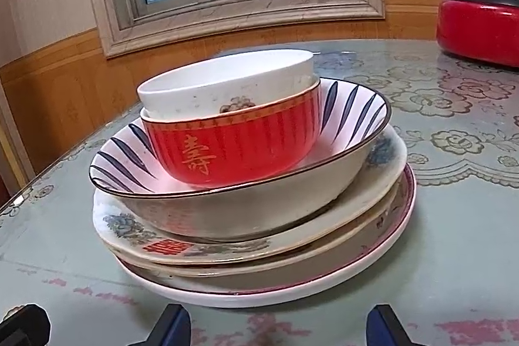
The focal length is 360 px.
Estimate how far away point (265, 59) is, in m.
0.232
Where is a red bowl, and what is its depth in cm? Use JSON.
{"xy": [248, 144], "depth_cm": 18.6}
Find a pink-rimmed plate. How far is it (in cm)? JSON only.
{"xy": [309, 276], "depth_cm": 16.4}
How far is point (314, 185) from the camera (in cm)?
16.2
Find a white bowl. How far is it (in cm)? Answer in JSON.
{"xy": [238, 80], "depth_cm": 17.0}
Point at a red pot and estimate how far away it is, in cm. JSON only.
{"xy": [505, 24], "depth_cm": 46.7}
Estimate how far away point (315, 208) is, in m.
0.173
